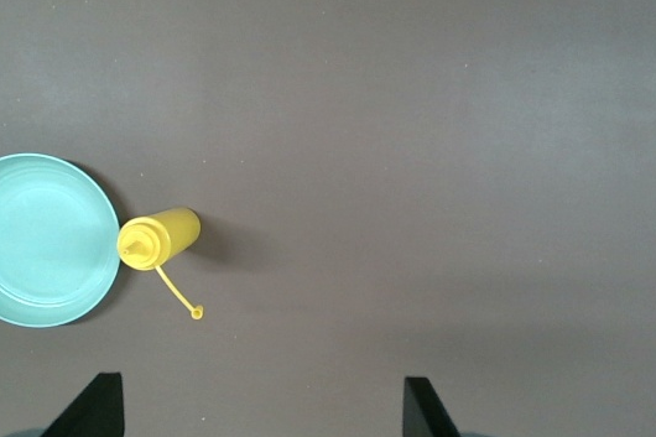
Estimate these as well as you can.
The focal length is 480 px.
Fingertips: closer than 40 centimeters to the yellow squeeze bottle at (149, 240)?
yes
